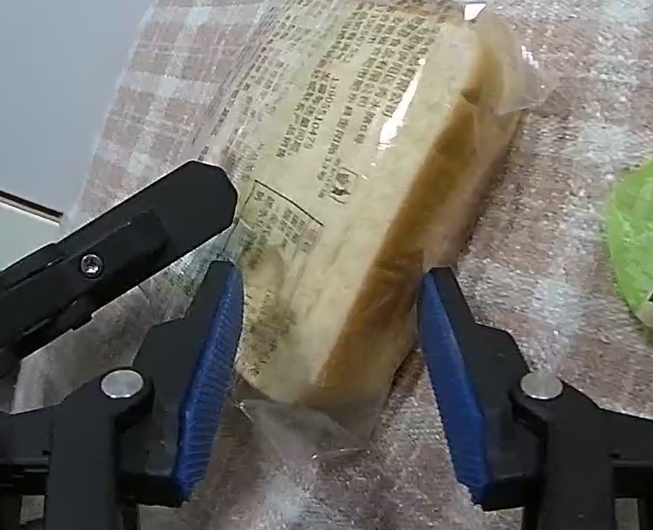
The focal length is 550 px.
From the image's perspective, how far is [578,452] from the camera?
0.225ft

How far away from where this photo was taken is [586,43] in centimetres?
11.9

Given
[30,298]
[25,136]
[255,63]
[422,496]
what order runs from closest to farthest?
[30,298]
[422,496]
[255,63]
[25,136]

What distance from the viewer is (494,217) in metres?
0.130

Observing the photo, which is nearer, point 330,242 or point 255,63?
point 330,242

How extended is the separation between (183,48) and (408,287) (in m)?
0.177

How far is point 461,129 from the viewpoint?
0.370 feet

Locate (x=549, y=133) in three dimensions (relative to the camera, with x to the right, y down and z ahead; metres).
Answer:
(0.054, -0.030, 0.123)

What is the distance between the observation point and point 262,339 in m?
0.127

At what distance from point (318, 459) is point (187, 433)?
77 millimetres

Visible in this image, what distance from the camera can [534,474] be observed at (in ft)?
0.233

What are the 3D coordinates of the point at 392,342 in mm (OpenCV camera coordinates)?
(15, 18, 129)

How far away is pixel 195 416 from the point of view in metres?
0.081

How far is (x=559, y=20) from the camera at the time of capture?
4.91 inches

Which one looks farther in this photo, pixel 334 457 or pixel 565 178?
pixel 334 457

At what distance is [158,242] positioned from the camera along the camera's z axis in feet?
0.392

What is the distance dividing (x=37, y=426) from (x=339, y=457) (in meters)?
0.085

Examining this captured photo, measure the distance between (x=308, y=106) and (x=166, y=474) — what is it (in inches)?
3.47

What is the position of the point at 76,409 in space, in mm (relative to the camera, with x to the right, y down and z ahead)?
(-36, 23, 74)

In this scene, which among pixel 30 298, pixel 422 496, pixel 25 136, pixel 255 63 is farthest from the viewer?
pixel 25 136

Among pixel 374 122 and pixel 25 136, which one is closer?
pixel 374 122

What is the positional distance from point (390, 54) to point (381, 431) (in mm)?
92
